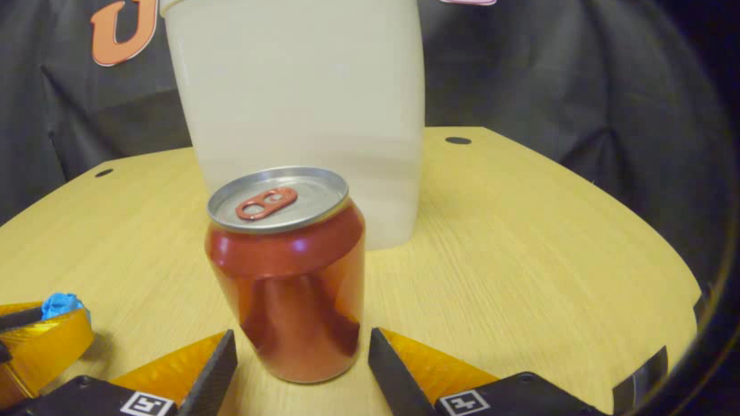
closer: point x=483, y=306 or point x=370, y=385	point x=370, y=385
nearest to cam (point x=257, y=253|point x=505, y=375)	point x=257, y=253
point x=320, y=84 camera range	6.9 inches
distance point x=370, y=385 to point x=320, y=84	8.5 inches
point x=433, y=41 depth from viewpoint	23.1 inches
